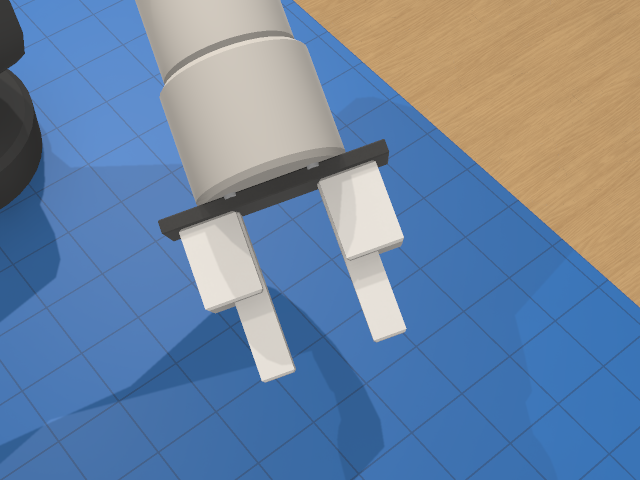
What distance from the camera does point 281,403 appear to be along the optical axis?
520mm

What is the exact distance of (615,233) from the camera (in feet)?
5.293

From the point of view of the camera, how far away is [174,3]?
1.303ft

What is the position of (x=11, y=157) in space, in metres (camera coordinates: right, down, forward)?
(-0.167, -0.045, 0.562)

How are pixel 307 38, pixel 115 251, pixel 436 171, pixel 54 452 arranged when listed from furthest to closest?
pixel 307 38
pixel 436 171
pixel 115 251
pixel 54 452

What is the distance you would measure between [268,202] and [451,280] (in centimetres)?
18.3

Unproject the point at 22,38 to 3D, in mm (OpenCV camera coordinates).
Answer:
(-152, -103, 531)

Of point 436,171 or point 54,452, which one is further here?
point 436,171

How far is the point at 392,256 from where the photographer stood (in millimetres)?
573

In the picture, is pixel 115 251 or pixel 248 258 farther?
pixel 115 251

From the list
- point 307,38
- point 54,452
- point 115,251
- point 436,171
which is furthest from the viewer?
point 307,38

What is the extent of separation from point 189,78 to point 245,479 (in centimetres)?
20.5

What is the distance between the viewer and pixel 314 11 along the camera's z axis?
187.0 cm

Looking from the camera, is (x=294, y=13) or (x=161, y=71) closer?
(x=161, y=71)

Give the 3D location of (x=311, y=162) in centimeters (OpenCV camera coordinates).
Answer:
(-0.3, -3.0, 39.7)

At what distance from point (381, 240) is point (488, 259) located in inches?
7.49

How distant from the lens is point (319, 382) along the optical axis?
1.731 ft

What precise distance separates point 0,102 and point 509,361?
0.313 m

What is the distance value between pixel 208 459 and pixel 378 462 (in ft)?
0.270

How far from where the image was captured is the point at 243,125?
1.259 ft

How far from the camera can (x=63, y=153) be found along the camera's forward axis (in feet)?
1.988

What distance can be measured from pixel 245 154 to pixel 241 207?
2.8cm

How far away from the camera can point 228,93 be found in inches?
15.18
